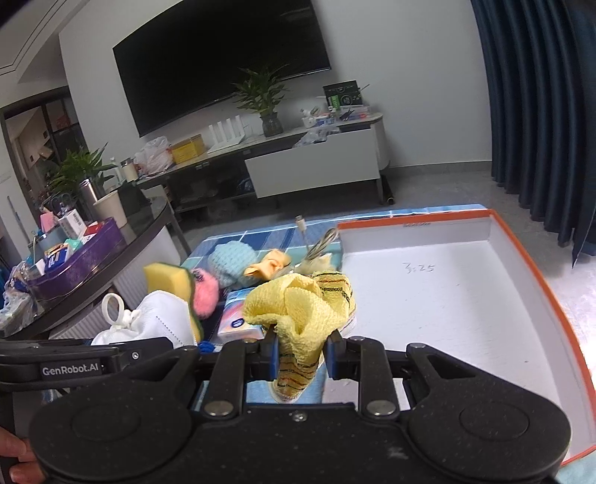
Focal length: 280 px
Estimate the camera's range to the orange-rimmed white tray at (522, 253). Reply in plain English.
Close to 212 mm.
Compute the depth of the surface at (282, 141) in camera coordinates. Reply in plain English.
I'd say 1159 mm.
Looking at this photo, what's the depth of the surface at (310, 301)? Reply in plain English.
122 mm, roughly.
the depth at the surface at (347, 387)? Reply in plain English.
I'd say 207 mm.
